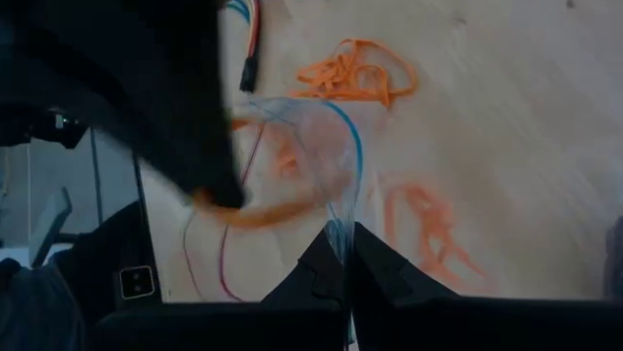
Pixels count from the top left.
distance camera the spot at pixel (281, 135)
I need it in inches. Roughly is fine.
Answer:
Close to 14 inches.
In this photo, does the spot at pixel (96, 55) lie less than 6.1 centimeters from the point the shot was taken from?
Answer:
No
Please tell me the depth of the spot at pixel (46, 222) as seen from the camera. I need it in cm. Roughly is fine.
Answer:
It's roughly 85 centimeters from the lens.
